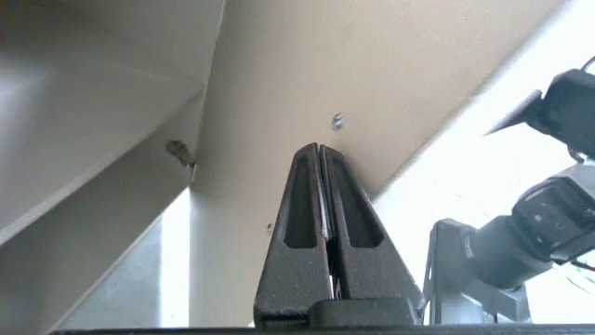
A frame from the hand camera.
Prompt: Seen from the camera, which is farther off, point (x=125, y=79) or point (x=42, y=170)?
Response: point (x=125, y=79)

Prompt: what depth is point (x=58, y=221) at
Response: 51.8 centimeters

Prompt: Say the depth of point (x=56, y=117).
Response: 37.0 centimeters

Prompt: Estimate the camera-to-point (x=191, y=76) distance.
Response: 49.5 centimeters

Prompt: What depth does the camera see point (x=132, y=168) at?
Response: 62.7 centimeters

